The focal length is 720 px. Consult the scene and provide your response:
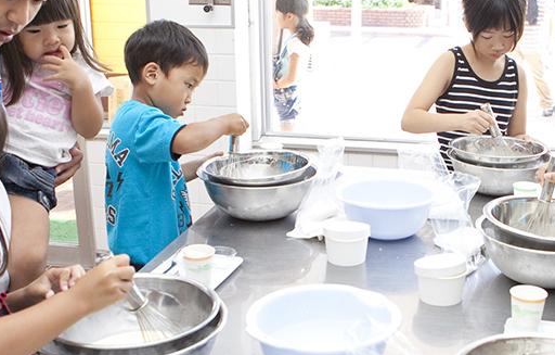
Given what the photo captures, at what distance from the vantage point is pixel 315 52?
424 cm

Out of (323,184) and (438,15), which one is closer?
(323,184)

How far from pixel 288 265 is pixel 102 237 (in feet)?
8.45

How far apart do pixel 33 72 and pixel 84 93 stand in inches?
6.4

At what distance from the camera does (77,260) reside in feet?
13.8

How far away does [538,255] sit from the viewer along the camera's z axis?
5.16ft

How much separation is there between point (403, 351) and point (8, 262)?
889 mm

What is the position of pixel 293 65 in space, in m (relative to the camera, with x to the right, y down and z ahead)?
(0.09, -0.63, 4.08)

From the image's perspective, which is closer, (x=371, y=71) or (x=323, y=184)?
(x=323, y=184)

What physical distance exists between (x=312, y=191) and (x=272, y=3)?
2.12 m

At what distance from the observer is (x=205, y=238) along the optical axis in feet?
6.65

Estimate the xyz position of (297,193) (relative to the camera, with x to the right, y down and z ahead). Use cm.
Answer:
(6, 5, 213)

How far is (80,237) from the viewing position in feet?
13.6

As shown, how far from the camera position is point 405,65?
4591mm

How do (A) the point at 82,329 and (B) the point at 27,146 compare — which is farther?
(B) the point at 27,146

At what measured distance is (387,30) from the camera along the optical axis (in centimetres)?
444

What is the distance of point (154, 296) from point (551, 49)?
3267mm

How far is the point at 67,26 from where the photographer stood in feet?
7.13

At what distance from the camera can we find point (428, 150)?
233cm

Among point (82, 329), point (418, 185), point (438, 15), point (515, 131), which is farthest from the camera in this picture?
point (438, 15)

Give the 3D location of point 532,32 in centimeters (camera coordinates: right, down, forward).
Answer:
(142, -81, 394)

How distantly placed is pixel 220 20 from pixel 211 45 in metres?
0.13

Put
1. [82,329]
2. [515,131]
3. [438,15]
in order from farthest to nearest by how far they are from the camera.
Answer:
[438,15]
[515,131]
[82,329]
